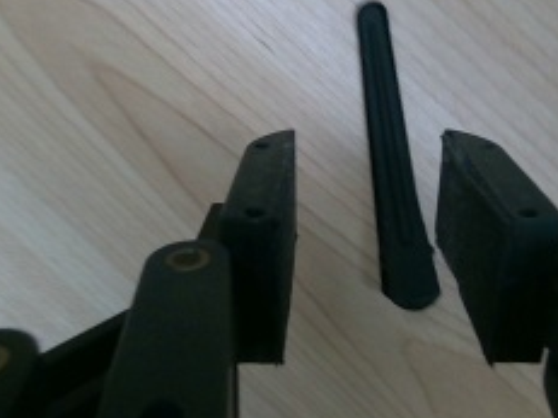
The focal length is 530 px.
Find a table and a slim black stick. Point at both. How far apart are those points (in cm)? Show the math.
Table: at (56, 32), depth ≈ 13.5 cm
Slim black stick: at (390, 177), depth ≈ 13.9 cm
Offset across the image ≈ 9.4 cm
Depth offset = 13.9 − 13.5 = 0.4 cm
Total distance = √(offset across the image² + depth offset²) = √(9.4² + 0.4²) = 9.4 cm
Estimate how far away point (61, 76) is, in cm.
13.5
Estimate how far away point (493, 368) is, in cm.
14.3
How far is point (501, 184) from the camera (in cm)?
8.0
